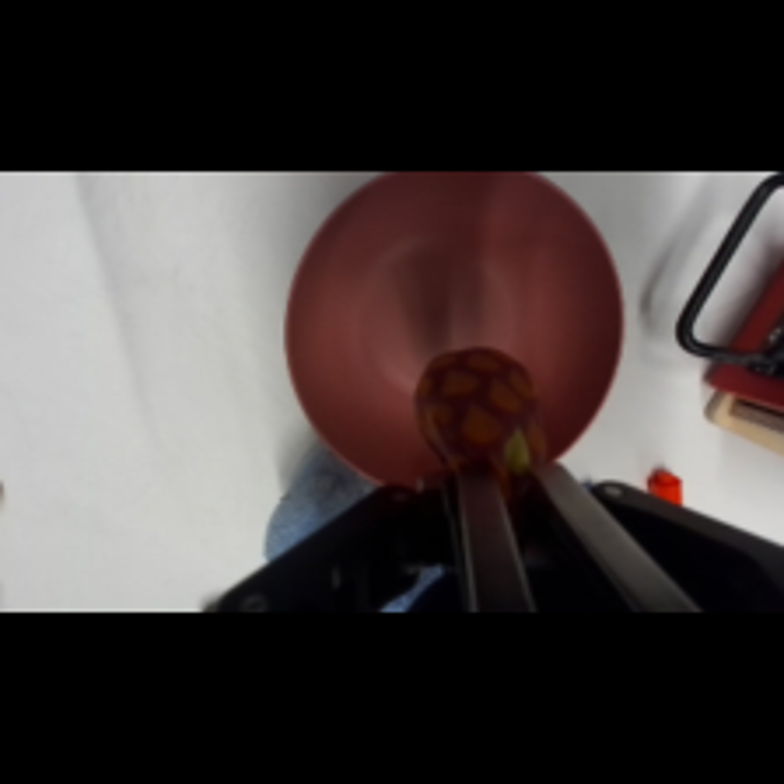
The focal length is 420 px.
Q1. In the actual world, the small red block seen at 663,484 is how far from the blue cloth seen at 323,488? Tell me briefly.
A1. Looks like 9 inches.

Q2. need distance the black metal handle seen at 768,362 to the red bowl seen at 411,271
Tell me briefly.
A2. Approximately 8 inches.

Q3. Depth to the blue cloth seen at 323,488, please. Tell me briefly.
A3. I'd say 9 inches.

